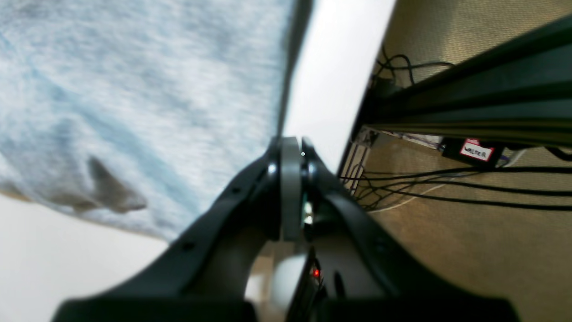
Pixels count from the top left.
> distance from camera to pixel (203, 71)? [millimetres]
128 mm
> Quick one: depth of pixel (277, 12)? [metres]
0.113 m
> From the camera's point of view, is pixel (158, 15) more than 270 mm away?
Nope
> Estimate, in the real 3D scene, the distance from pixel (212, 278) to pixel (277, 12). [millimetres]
111 mm
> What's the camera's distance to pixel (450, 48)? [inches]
28.7 in
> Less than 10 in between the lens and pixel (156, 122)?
Yep
